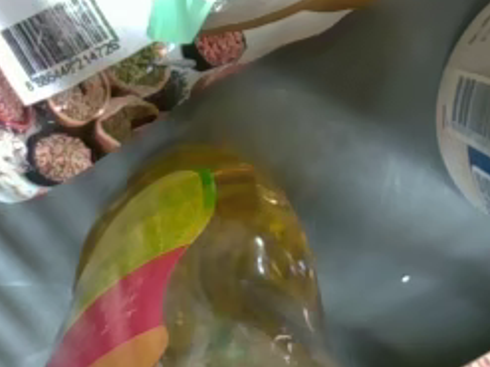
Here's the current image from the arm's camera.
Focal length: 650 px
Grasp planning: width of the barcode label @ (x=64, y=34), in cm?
I'd say 1.1 cm.
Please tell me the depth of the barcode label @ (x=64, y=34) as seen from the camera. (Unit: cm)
About 13.6 cm from the camera.
